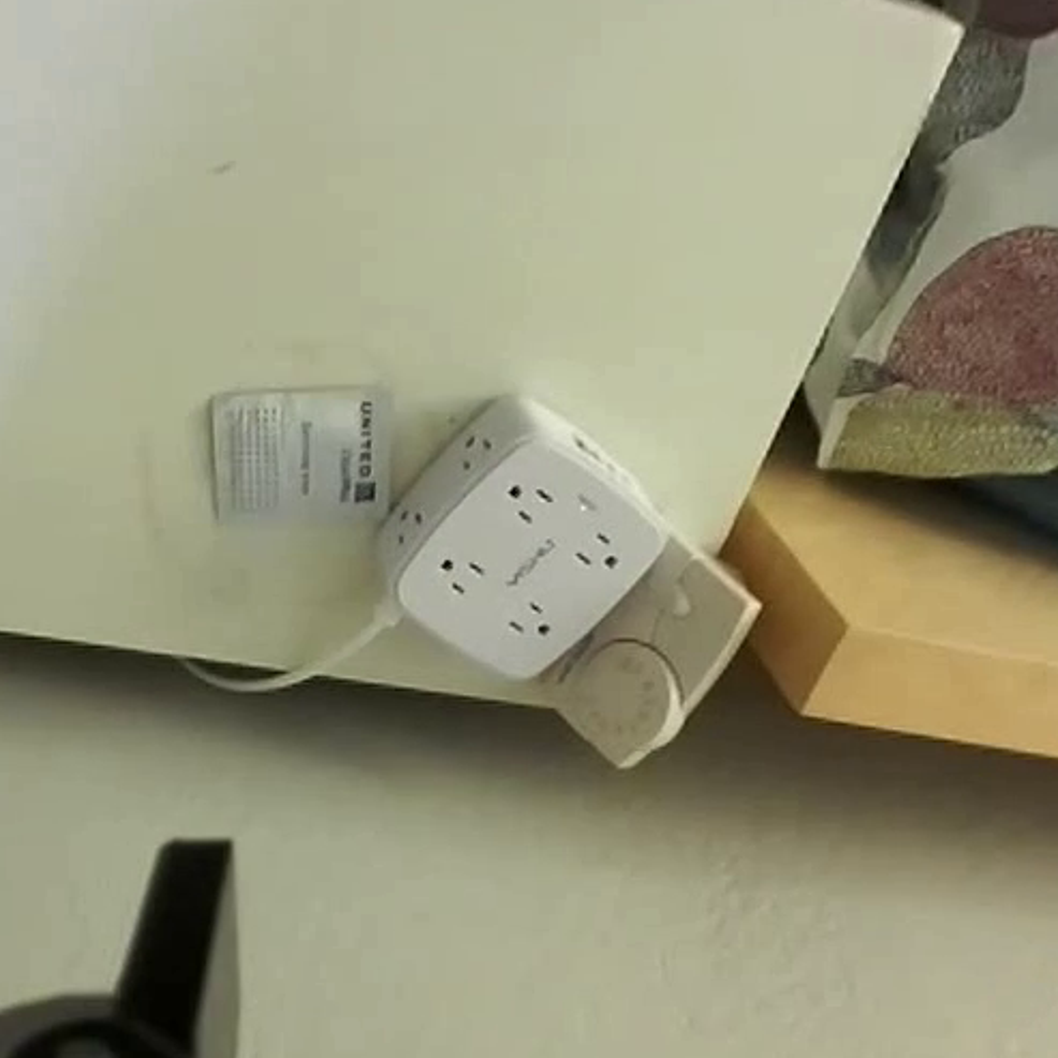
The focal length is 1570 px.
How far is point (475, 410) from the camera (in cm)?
69.9
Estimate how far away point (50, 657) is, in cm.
76.5
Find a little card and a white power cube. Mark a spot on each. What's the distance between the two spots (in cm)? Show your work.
Little card: pixel (286, 451), depth ≈ 69.6 cm
White power cube: pixel (516, 554), depth ≈ 71.4 cm
Gap in the image plane ≈ 11.2 cm
Depth gap = 71.4 − 69.6 = 1.8 cm
Straight-line distance = √(gap in the image plane² + depth gap²) = √(11.2² + 1.8²) = 11.3 cm
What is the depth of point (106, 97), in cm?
59.3
